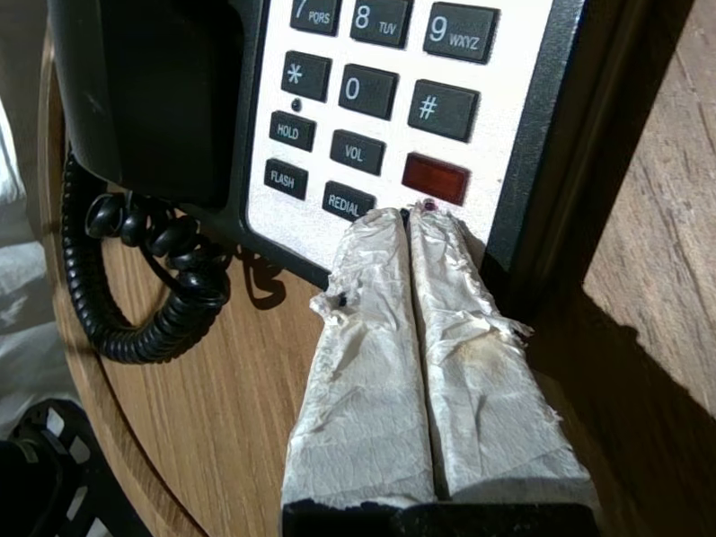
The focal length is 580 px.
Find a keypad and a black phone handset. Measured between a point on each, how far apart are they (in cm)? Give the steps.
Keypad: at (382, 13), depth ≈ 12.0 cm
Black phone handset: at (142, 18), depth ≈ 13.7 cm
Offset across the image ≈ 5.7 cm
Depth offset = 13.7 - 12.0 = 1.7 cm
Total distance = sqrt(offset across the image^2 + depth offset^2) = sqrt(5.7^2 + 1.7^2) = 5.9 cm
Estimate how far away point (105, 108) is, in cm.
14.4
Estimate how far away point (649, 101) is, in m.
0.124
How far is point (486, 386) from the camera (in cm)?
8.2
